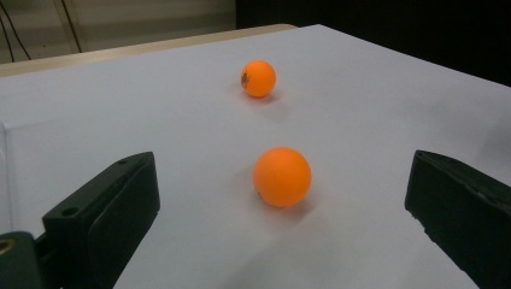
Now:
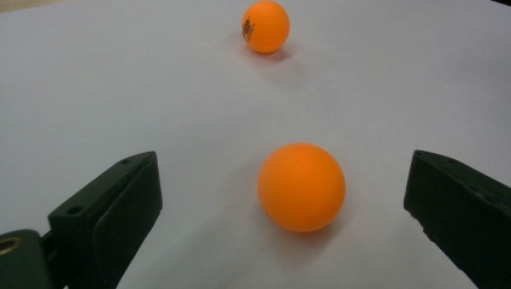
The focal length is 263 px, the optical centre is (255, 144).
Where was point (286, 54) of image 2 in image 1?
[274, 98]
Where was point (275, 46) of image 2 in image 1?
[266, 91]
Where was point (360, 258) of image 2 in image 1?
[327, 230]
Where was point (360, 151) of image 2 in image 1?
[329, 163]
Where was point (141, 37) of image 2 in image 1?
[163, 85]
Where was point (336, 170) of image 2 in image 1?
[306, 163]
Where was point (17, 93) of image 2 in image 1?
[73, 122]
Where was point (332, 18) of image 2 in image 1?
[309, 73]
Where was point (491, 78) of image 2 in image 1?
[429, 116]
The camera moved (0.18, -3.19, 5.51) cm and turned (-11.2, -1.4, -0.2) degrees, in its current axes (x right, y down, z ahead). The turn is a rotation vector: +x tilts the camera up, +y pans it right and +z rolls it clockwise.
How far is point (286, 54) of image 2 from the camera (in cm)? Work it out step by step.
In image 1: (274, 98)
Lens distortion: small
Corrected for the turn = (274, 98) rotated by (11.2, 1.4, 0.2) degrees = (282, 42)
Parallax in y = 42 - 54 = -12 px
Pixels from centre = 42 - 144 = -102 px
Depth = (focal length * move down - pixels from centre * move ahead) / parallax = (263 * (-3.19) - (-102) * 5.51) / (-12) = (-838.97 - (-562.02)) / (-12) = -276.95 / (-12) = 23.1 cm
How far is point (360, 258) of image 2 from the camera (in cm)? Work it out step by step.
In image 1: (327, 230)
Lens distortion: small
Corrected for the turn = (327, 230) rotated by (11.2, 1.4, 0.2) degrees = (331, 176)
Parallax in y = 176 - 258 = -82 px
Pixels from centre = 176 - 144 = 32 px
Depth = (focal length * move down - pixels from centre * move ahead) / parallax = (263 * (-3.19) - 32 * 5.51) / (-82) = (-838.97 - 176.32) / (-82) = -1015.29 / (-82) = 12.4 cm
